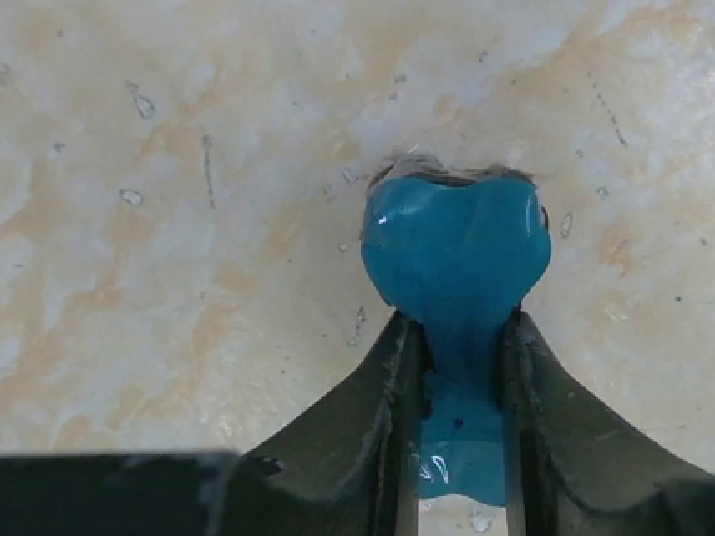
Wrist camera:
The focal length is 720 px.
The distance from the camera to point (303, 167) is 0.194 m.
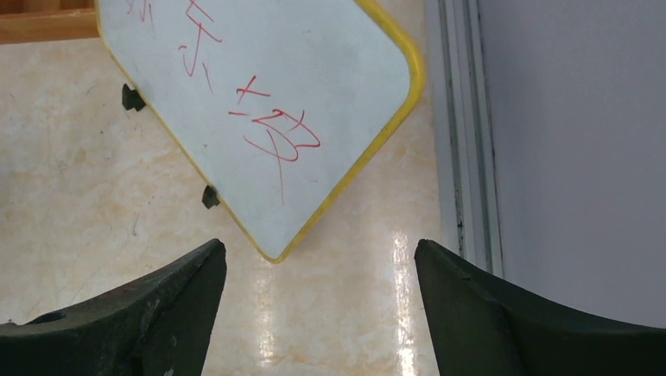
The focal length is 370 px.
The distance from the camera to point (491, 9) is 0.476 m.
